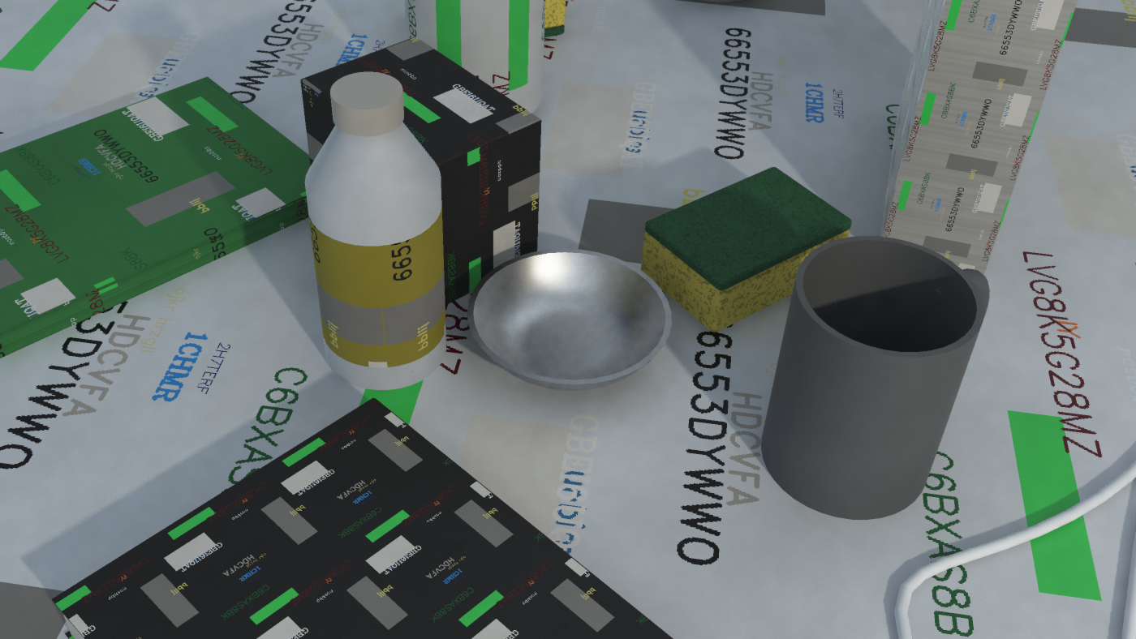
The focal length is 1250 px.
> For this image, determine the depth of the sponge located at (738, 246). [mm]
636 millimetres
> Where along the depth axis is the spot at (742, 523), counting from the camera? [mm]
545 millimetres
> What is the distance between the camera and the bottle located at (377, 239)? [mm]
537 millimetres
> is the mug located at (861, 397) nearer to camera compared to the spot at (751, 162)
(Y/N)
Y
